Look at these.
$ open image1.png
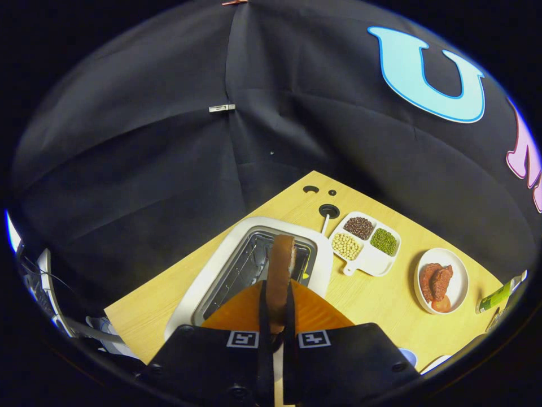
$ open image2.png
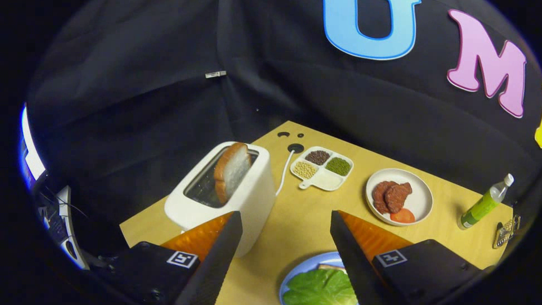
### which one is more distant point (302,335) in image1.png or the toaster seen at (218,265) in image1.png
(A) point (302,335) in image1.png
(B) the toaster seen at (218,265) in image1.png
B

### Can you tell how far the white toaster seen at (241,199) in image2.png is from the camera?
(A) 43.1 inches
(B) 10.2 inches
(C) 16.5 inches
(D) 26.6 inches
B

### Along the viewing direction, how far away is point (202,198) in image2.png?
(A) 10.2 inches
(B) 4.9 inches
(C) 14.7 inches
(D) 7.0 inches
A

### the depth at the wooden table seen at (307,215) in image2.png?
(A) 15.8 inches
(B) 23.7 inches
A

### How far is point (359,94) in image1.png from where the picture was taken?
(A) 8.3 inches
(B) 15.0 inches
B

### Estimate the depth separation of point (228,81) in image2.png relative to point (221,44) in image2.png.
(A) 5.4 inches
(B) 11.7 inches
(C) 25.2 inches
A

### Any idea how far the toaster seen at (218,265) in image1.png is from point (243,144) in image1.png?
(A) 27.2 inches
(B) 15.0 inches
A

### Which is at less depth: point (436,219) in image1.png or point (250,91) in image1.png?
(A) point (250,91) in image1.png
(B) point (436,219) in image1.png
B

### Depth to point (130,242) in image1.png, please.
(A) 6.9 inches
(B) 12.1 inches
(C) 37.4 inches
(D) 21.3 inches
D

